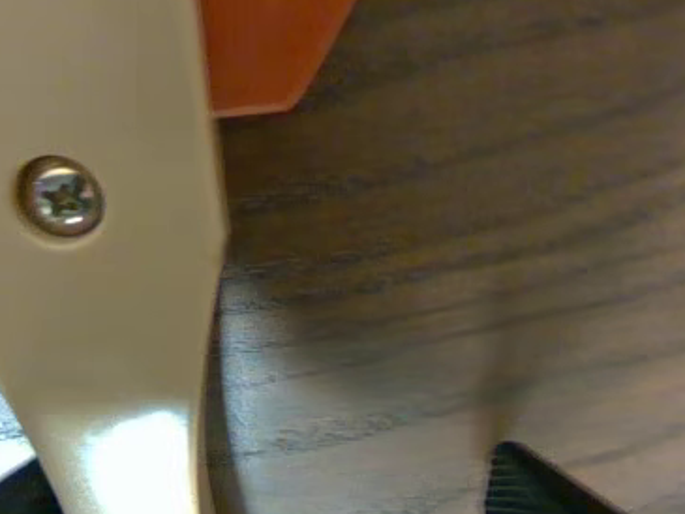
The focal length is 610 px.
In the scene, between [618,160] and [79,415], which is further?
[618,160]

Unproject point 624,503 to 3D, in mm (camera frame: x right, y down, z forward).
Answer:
(50, 44, 112)

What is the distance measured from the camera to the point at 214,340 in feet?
0.289

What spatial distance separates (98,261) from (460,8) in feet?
0.173

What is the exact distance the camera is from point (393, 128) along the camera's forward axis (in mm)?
81

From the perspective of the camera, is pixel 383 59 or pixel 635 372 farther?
pixel 635 372

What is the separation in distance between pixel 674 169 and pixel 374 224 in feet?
0.139

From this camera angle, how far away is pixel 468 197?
8.6 cm

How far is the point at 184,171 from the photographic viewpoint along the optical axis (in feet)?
0.182

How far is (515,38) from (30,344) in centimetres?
6.8

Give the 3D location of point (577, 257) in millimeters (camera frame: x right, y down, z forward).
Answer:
(34, 0, 92)

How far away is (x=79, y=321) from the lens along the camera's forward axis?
0.061 meters

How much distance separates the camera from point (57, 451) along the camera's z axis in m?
0.069

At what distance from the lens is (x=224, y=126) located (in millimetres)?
78

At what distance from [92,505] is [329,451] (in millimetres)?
38

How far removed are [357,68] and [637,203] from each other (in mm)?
45

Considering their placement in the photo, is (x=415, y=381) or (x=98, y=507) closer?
(x=98, y=507)

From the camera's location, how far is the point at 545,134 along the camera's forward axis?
0.085 metres

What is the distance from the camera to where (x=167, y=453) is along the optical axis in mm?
71

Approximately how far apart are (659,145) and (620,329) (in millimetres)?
28

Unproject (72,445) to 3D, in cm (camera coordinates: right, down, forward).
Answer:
(-3.2, 2.2, 6.9)
